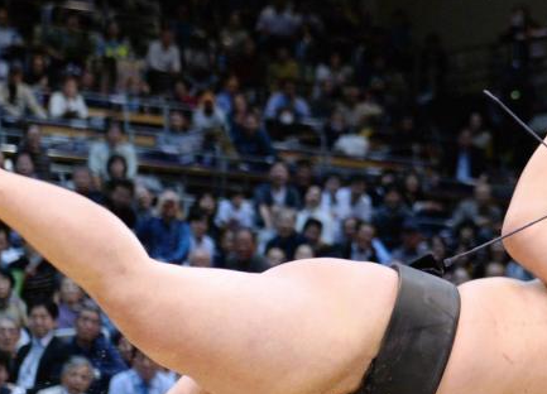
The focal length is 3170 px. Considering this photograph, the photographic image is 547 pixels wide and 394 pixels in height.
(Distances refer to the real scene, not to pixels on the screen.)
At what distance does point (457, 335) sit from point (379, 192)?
1611 centimetres

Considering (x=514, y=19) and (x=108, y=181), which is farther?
(x=514, y=19)

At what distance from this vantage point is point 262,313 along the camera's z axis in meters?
4.12

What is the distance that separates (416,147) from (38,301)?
38.6ft

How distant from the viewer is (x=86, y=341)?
1216cm

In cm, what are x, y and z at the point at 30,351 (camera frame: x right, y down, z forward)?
(-94, 60, 1231)

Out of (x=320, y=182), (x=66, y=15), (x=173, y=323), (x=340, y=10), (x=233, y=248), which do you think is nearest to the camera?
(x=173, y=323)

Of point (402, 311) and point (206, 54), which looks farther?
point (206, 54)

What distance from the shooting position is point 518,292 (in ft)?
15.0

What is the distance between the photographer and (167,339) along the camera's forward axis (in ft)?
13.3

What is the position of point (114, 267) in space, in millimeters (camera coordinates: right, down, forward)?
(-204, 90, 4056)

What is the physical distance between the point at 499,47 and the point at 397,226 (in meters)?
8.14

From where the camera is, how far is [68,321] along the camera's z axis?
13.3m

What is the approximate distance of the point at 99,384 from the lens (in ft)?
38.2

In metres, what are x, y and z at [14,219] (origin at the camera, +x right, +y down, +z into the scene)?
(-0.33, 0.03, 4.04)

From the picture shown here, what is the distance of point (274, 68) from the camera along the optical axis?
2554 cm

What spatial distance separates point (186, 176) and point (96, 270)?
15957mm

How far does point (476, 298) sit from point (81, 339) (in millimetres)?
7735

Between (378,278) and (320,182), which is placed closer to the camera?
(378,278)

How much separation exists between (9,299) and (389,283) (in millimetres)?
8779

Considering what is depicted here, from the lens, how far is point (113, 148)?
17.9m

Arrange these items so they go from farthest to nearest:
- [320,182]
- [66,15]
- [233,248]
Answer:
[66,15]
[320,182]
[233,248]

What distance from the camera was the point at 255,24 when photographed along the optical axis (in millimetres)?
27569
